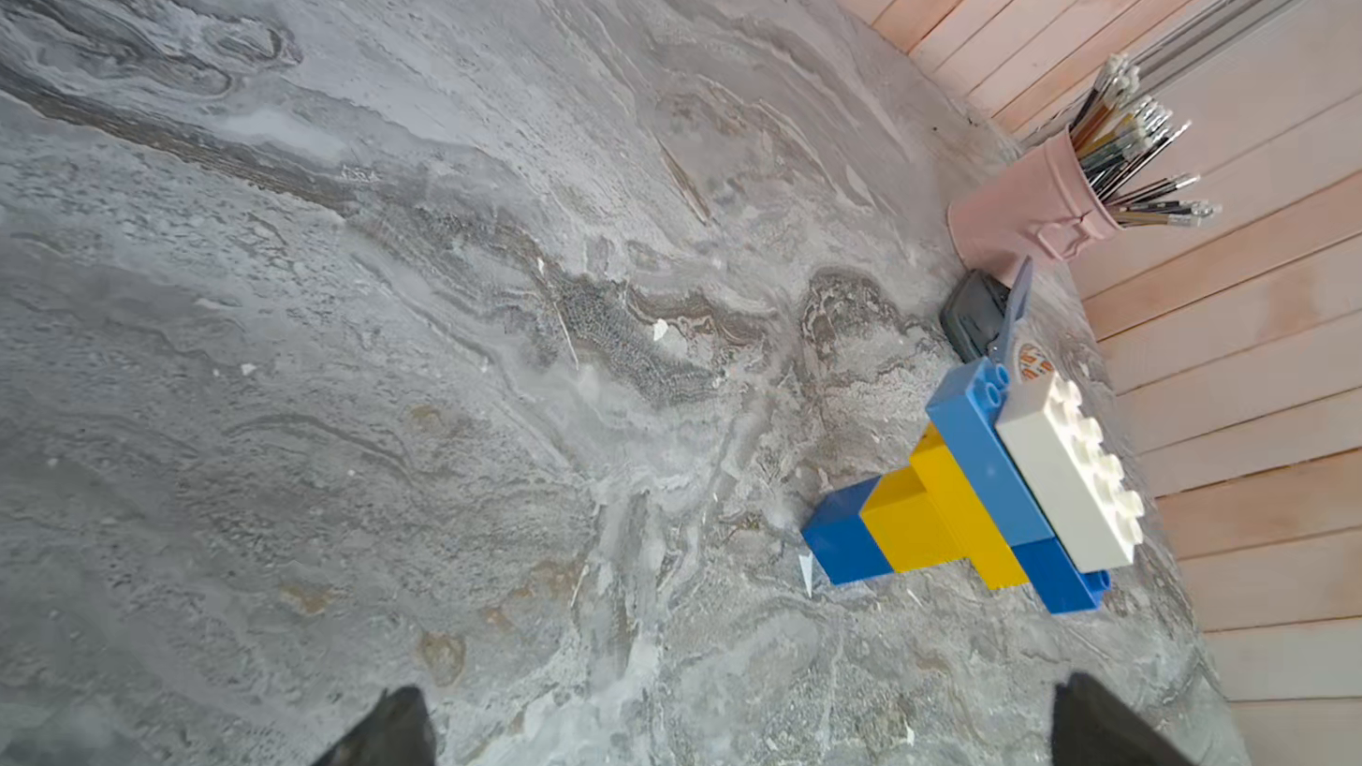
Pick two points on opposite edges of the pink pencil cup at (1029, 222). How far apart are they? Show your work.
True size ≈ 8.2 cm
Opposite edges: (1000, 173), (1053, 262)
Size in pixels = √((1053 − 1000)² + (262 − 173)²) = 104 px
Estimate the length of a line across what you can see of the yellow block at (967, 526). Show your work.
True size ≈ 6.4 cm
Opposite edges: (917, 444), (1005, 587)
Size in pixels = √((1005 − 917)² + (587 − 444)²) = 168 px
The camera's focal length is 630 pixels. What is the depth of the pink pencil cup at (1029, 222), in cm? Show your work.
Distance from the camera = focal length × true size ÷ size in pixels = 630 × 8.2 ÷ 104 = 49.7 cm
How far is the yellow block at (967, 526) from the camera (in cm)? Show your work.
Distance from the camera = focal length × true size ÷ size in pixels = 630 × 6.4 ÷ 168 = 24.0 cm
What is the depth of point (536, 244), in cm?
27.4
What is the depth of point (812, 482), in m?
0.331
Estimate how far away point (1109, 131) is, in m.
0.457
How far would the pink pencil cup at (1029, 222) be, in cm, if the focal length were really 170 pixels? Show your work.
Distance from the camera = focal length × true size ÷ size in pixels = 170 × 8.2 ÷ 104 = 13.4 cm
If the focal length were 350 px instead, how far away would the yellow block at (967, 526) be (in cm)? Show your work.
Distance from the camera = focal length × true size ÷ size in pixels = 350 × 6.4 ÷ 168 = 13.3 cm
